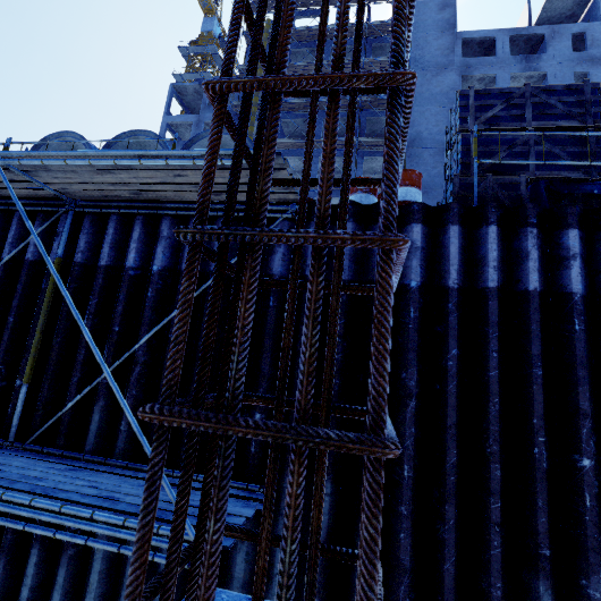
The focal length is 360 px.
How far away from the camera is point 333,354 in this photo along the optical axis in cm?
118

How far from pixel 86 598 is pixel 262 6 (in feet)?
22.5

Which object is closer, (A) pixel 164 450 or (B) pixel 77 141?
(A) pixel 164 450

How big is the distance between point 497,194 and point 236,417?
6.44 meters

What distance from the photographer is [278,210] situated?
224 inches

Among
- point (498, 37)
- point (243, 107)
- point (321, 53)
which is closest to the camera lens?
point (243, 107)

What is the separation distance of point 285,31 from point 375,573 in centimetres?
122

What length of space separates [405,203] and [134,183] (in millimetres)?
4262

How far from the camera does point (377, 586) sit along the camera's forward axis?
666 mm

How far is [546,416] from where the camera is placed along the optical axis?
4.50 meters

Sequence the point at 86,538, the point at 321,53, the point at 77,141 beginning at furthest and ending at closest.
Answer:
1. the point at 77,141
2. the point at 86,538
3. the point at 321,53

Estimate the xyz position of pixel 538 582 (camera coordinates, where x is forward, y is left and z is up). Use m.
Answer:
(4.22, -2.66, -3.13)

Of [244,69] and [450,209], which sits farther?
[244,69]

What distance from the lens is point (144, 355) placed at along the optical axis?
5614 mm

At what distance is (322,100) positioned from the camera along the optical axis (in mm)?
31063

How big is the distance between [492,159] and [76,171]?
258 inches

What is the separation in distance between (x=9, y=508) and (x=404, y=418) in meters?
4.39

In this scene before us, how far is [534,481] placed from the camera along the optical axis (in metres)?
4.39

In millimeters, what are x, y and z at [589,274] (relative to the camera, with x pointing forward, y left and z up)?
(4781, -3837, 350)

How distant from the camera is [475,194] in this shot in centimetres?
537

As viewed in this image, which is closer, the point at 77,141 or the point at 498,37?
the point at 77,141

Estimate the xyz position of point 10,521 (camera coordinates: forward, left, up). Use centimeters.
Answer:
(375, 287, -217)

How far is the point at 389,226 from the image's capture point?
2.51ft
